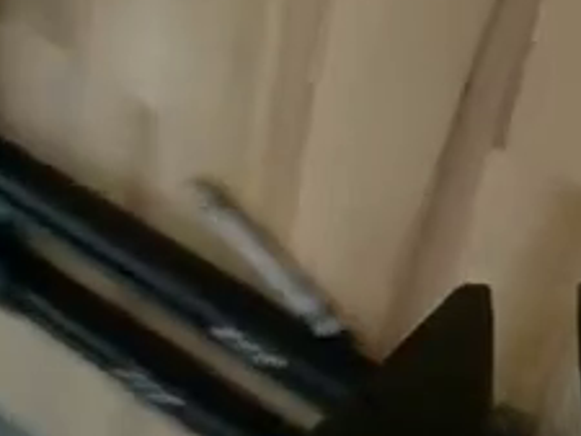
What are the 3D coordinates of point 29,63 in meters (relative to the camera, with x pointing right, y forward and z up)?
(-0.108, 0.386, 0.067)

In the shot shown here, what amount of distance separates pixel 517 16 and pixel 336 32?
6.5 cm

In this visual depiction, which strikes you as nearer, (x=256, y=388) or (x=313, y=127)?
(x=313, y=127)

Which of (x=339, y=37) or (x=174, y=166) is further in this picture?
(x=174, y=166)

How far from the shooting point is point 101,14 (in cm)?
34.4

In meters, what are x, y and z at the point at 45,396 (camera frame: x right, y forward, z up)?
(-0.125, 0.480, -0.093)

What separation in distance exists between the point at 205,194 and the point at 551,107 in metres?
0.15

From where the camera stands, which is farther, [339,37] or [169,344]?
[169,344]

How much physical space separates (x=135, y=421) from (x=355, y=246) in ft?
0.61

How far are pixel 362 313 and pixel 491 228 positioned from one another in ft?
0.23

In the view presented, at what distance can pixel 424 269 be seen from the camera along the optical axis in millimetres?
284

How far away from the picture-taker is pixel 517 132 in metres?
0.24

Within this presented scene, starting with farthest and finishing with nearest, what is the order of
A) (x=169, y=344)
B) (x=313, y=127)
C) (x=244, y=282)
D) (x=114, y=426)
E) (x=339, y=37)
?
(x=114, y=426) > (x=169, y=344) > (x=244, y=282) > (x=313, y=127) > (x=339, y=37)

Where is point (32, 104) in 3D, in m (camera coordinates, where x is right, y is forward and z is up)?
(-0.110, 0.396, 0.050)

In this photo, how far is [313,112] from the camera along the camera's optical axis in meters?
0.29

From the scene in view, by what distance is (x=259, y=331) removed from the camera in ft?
1.08

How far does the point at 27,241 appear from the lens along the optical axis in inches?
16.50

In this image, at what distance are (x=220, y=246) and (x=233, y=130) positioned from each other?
0.05m

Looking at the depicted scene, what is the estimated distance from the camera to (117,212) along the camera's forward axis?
381 millimetres

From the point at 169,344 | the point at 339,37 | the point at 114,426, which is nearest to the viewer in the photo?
the point at 339,37

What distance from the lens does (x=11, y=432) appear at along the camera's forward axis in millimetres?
534

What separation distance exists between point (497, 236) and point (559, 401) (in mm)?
60

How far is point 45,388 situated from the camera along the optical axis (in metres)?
0.47
